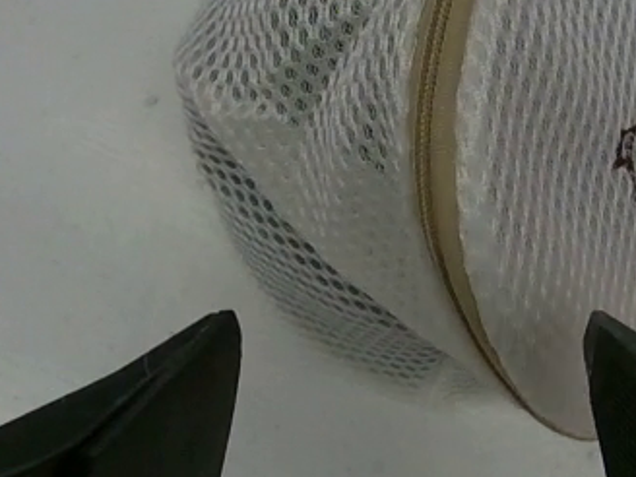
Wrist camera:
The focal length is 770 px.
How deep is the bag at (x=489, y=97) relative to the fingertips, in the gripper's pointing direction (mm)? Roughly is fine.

25 mm.

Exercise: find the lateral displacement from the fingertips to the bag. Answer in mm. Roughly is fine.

Right: 16 mm.

